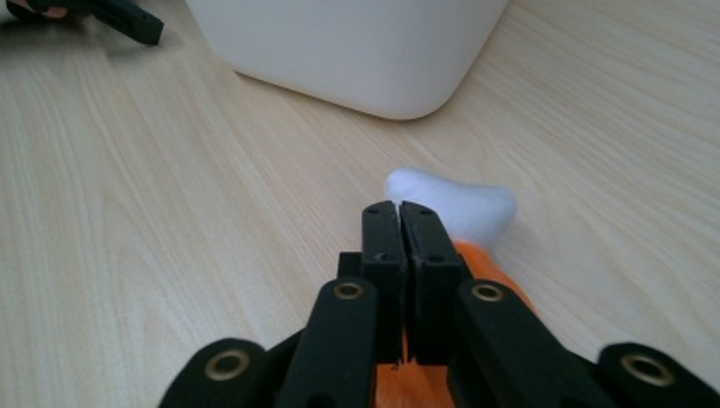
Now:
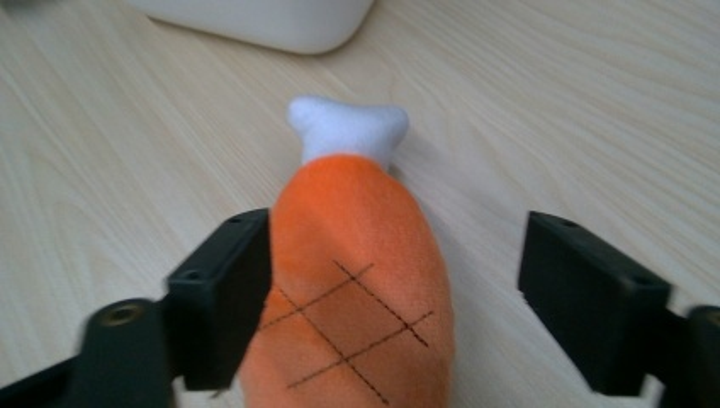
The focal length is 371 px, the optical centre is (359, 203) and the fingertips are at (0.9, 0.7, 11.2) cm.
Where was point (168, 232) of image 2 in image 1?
[231, 297]
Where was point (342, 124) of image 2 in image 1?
[450, 205]
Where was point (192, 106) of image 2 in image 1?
[270, 162]
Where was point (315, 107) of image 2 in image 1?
[418, 183]
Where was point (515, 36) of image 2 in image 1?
[620, 118]
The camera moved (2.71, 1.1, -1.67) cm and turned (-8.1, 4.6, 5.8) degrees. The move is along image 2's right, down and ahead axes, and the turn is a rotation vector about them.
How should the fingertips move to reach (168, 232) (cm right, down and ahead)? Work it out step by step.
Match in image 1: (231, 297)
Lens distortion: small
Without the rotation = (231, 297) rotated by (8.1, -4.6, -5.8) degrees = (208, 259)
Disparity in x = 208 − 168 = 40 px
Pixels from centre = 208 − 359 = -151 px
Depth = (focal length × move right − pixels from centre × move ahead) / disparity = (371 × 2.71 − (-151) × (-1.67)) / 40 = (1005.41 − 252.17) / 40 = 753.24 / 40 = 18.8 cm
Right of the camera = (x − centre x) × depth / focal length = (168 − 359) × 18.8 / 371 = -9.7 cm
Down from the camera = (y − centre y) × depth / focal length = (232 − 203) × 18.8 / 371 = 1.5 cm
Offset = (right, down, depth) − fingertips = (-9.7, 1.5, 18.8) − (0.9, 0.7, 11.2) = (-10.6, 0.8, 7.6) cm
Is that point where the fingertips would close? no
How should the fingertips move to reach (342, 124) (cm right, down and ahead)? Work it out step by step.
Match in image 1: (450, 205)
Lens distortion: small
Without the rotation = (450, 205) rotated by (8.1, -4.6, -5.8) degrees = (417, 145)
Disparity in x = 417 − 342 = 75 px
Pixels from centre = 417 − 359 = 58 px
Depth = (focal length × move right − pixels from centre × move ahead) / disparity = (371 × 2.71 − 58 × (-1.67)) / 75 = (1005.41 − (-96.86)) / 75 = 1102.27 / 75 = 14.7 cm
Right of the camera = (x − centre x) × depth / focal length = (342 − 359) × 14.7 / 371 = -0.7 cm
Down from the camera = (y − centre y) × depth / focal length = (124 − 203) × 14.7 / 371 = -3.1 cm
Offset = (right, down, depth) − fingertips = (-0.7, -3.1, 14.7) − (0.9, 0.7, 11.2) = (-1.6, -3.8, 3.5) cm
Is that point where the fingertips would close? no
